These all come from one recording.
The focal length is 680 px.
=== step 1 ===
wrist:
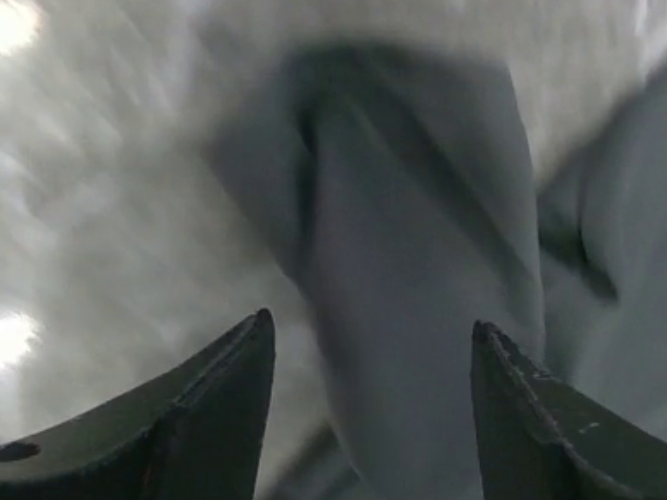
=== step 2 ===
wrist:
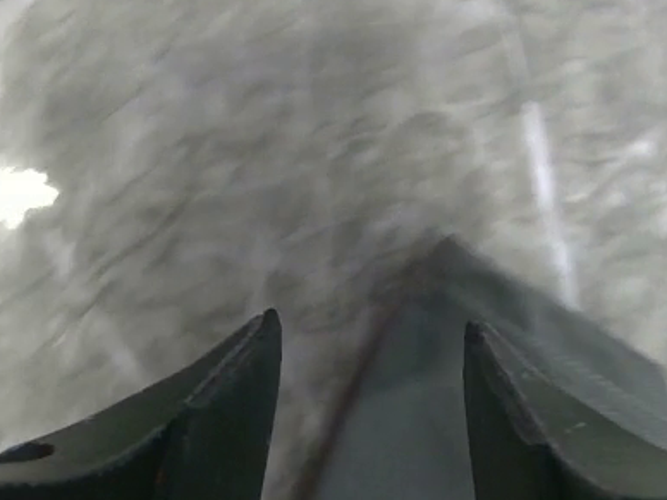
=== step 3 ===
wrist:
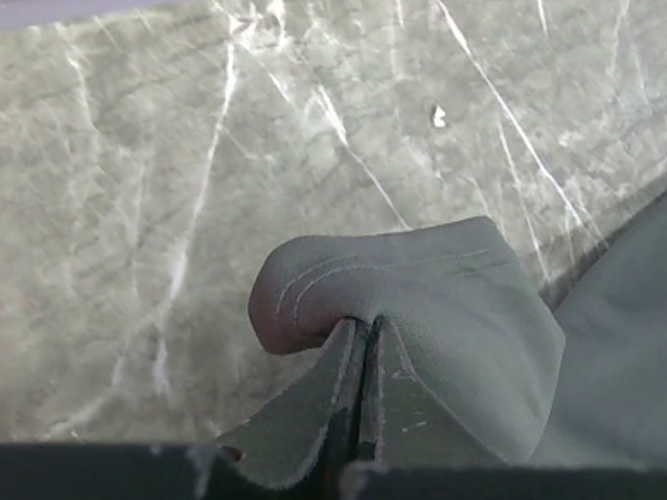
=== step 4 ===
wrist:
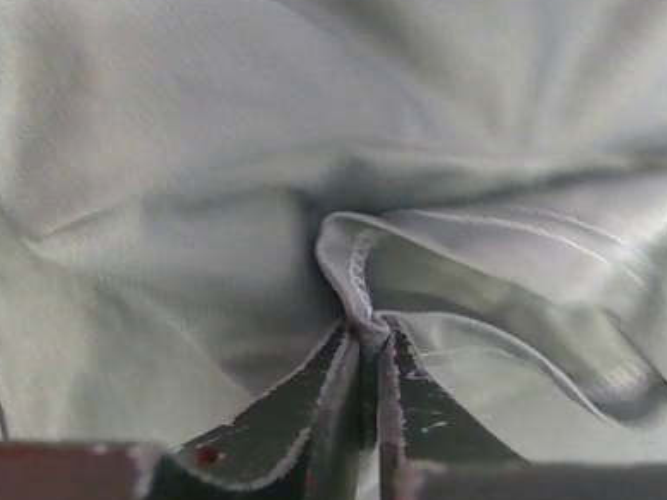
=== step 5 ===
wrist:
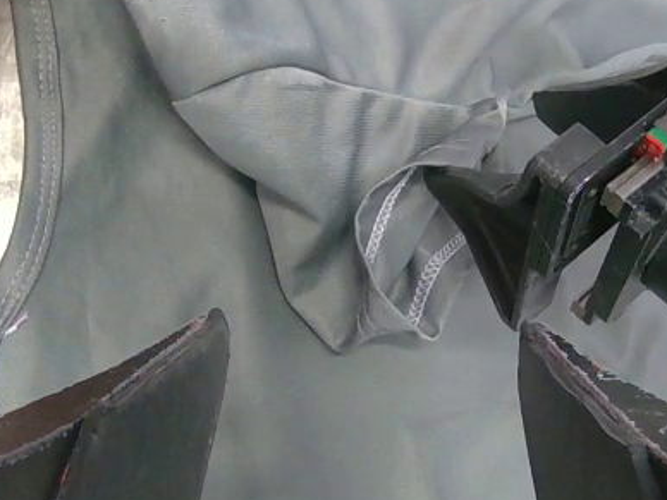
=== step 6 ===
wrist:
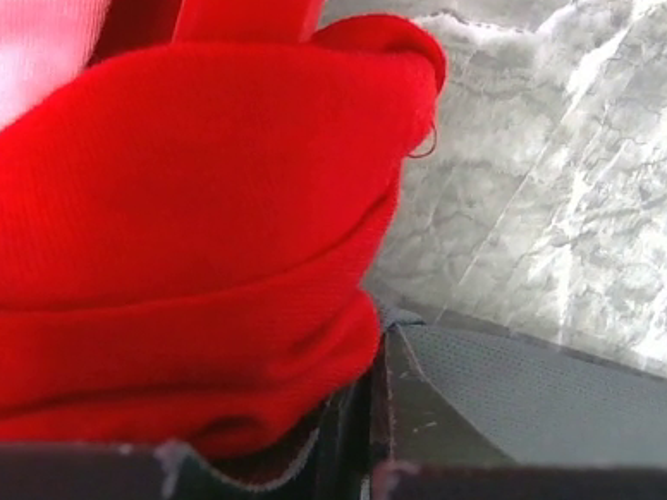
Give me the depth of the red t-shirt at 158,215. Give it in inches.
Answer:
3.8 in.
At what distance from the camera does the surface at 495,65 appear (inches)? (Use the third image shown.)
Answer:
15.0 in.
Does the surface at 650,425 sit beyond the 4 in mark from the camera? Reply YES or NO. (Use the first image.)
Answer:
YES.
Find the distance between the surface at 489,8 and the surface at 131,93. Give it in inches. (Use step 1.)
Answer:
4.3 in.
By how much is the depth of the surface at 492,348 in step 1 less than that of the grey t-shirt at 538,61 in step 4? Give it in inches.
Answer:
1.7 in.
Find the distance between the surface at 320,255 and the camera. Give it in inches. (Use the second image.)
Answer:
7.0 in.
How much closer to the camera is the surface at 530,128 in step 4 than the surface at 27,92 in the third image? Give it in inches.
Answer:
4.6 in.
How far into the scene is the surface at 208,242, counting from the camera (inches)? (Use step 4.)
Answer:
6.1 in.
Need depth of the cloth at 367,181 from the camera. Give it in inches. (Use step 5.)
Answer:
11.4 in.
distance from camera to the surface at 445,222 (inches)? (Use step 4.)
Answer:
6.5 in.
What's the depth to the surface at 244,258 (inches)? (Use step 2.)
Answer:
6.8 in.
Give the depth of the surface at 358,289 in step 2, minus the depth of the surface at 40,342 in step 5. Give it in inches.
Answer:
-2.1 in.
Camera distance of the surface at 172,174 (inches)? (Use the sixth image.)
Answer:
3.9 in.
